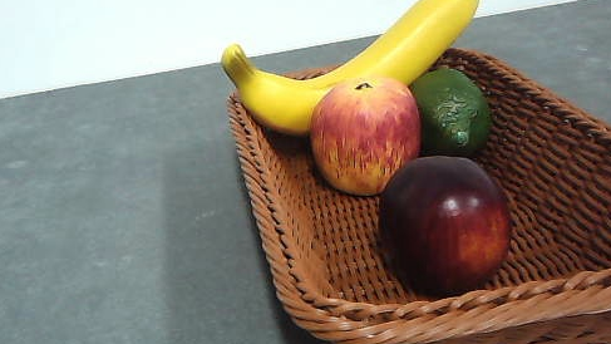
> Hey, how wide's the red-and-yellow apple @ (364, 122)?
It's about 6.7 cm across.
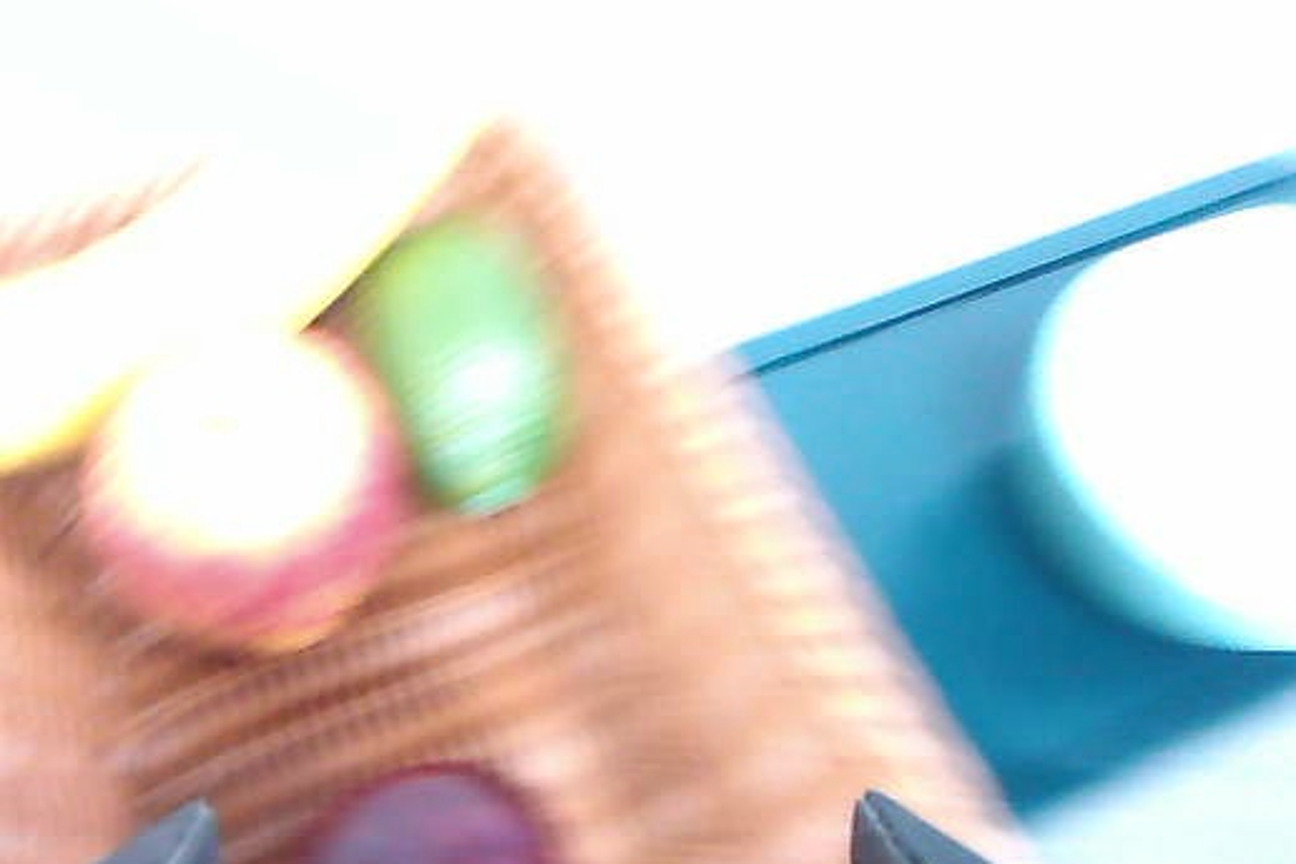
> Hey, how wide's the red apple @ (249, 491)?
It's about 7.4 cm across.
